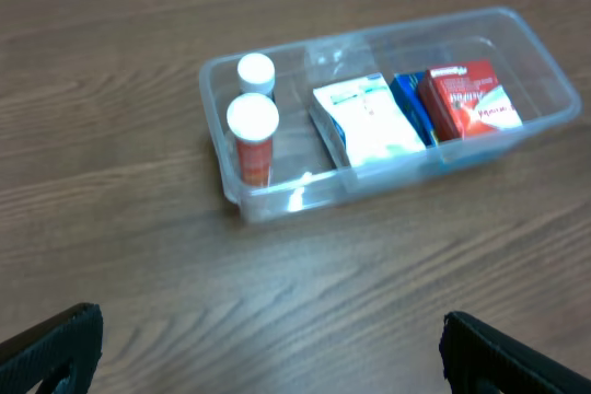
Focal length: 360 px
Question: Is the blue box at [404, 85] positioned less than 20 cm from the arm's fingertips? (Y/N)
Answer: N

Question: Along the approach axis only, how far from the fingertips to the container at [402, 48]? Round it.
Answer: approximately 31 cm

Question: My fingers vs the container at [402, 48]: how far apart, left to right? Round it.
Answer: right: 13 cm

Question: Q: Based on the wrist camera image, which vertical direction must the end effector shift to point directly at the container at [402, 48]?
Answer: up

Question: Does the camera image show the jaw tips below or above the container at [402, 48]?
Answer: below

